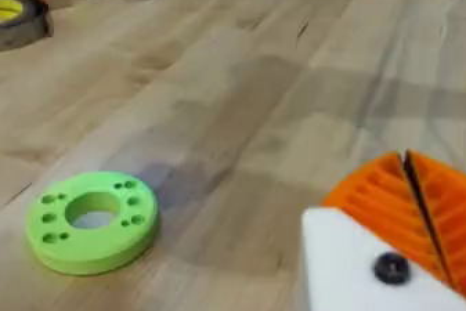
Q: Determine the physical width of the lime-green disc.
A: about 87 mm
